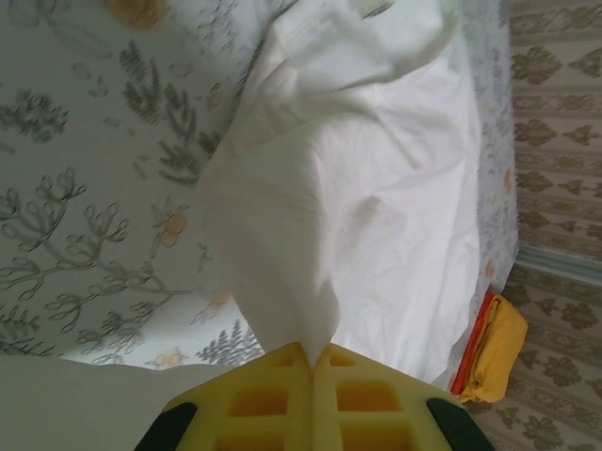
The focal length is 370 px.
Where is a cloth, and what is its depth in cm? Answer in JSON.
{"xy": [496, 352], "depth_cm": 74.3}
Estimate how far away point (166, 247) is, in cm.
18.8
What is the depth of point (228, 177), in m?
0.18
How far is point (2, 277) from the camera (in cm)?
13.9
